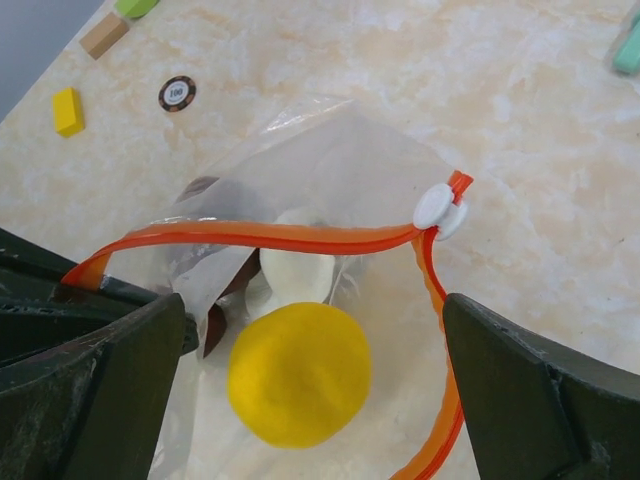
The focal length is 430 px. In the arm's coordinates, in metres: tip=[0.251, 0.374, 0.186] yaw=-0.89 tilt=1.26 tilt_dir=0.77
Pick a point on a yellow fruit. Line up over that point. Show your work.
Yellow fruit: pixel (299, 367)
Where the gripper would land: (357, 340)
Error right in the image: about -0.025 m
Error up in the image: about -0.015 m
Image right, in the arm's axes = (cos(yaw), sin(yaw)) = (cos(-0.89), sin(-0.89)) = (0.629, -0.777)
Image up, in the arm's axes = (-sin(yaw), cos(yaw)) = (0.777, 0.629)
Move = error right * image right + error up * image up = -0.025 * (0.629, -0.777) + (-0.015) * (0.777, 0.629) = (-0.027, 0.010) m
New position = tip + move = (0.251, 0.374) + (-0.027, 0.010) = (0.224, 0.384) m
Length of the move = sqrt((-0.027)^2 + 0.010^2) = 0.029 m
Lined up before moving (within 0.02 m)? 0.029 >= 0.02, so no
